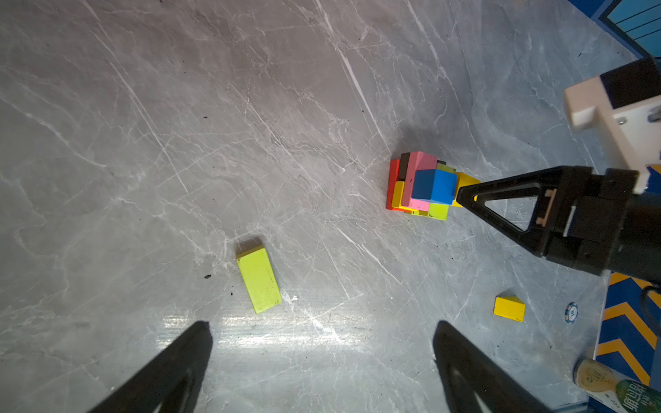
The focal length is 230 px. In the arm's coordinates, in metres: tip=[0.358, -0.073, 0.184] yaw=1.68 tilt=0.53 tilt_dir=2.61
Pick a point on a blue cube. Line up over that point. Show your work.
Blue cube: pixel (434, 184)
Going straight down, the gripper lands at: (267, 245)
Gap right in the picture: about 0.157 m
Gap up in the picture: about 0.062 m
Picture right, in the arm's axes = (cos(yaw), sin(yaw)) = (cos(1.68), sin(1.68)) = (-0.109, 0.994)
Picture up, in the arm's axes = (-sin(yaw), cos(yaw)) = (-0.994, -0.109)
Move = gap right * picture right + gap up * picture up = 0.157 * (-0.109, 0.994) + 0.062 * (-0.994, -0.109) = (-0.079, 0.149) m
New position = tip + move = (0.358, -0.073) + (-0.079, 0.149) = (0.279, 0.076) m
Length of the move = sqrt((-0.079)^2 + 0.149^2) = 0.169 m
Lined up already (within 0.02 m)? 0.169 >= 0.02, so no
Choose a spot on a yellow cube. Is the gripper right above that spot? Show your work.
Yellow cube: pixel (510, 307)
Going straight down, the gripper lands at: (267, 245)
Gap right in the picture: about 0.386 m
Gap up in the picture: about -0.123 m
Picture right, in the arm's axes = (cos(yaw), sin(yaw)) = (cos(1.68), sin(1.68)) = (-0.109, 0.994)
Picture up, in the arm's axes = (-sin(yaw), cos(yaw)) = (-0.994, -0.109)
Move = gap right * picture right + gap up * picture up = 0.386 * (-0.109, 0.994) + (-0.123) * (-0.994, -0.109) = (0.080, 0.397) m
New position = tip + move = (0.358, -0.073) + (0.080, 0.397) = (0.438, 0.324) m
Length of the move = sqrt(0.080^2 + 0.397^2) = 0.405 m
Lined up (within 0.02 m)? 0.405 >= 0.02, so no
